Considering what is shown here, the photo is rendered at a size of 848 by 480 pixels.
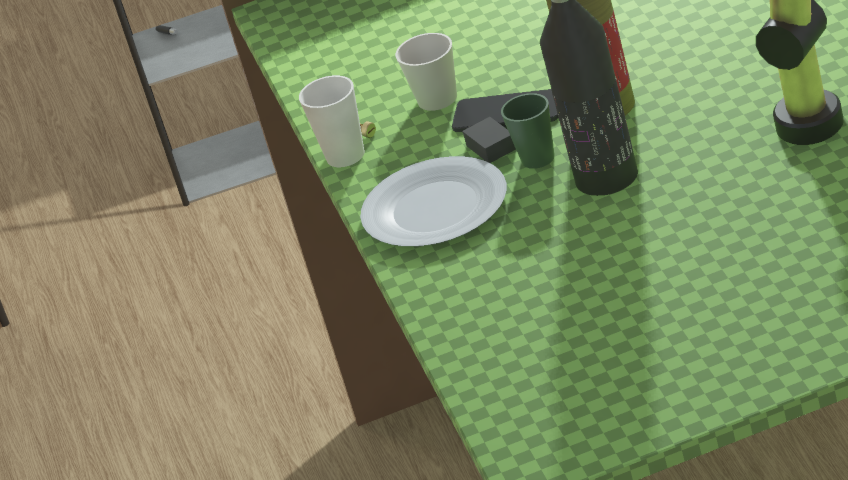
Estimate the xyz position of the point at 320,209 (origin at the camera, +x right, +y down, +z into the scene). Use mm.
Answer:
(-171, -50, 5170)

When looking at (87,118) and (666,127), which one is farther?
(87,118)

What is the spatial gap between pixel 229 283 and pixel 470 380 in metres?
1.894

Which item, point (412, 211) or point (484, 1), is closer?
point (412, 211)

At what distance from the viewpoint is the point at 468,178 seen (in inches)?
172.34

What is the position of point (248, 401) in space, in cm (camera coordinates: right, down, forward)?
(-31.0, 28.6, 554.8)

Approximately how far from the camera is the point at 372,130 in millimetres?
4532

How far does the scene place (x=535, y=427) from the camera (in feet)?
12.817

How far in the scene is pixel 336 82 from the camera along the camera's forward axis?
176.41 inches

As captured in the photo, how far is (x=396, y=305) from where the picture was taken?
13.734 ft

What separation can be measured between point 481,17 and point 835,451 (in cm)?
94.9

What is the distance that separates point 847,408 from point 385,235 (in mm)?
1161

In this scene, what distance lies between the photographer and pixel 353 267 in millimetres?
5247

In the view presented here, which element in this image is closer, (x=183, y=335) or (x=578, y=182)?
(x=578, y=182)

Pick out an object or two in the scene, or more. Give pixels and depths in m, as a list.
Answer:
- block [489, 140]: 4.408 m

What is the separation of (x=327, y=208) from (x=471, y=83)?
65.0 centimetres

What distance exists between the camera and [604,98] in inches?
165.29

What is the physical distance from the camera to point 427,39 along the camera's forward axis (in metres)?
4.563
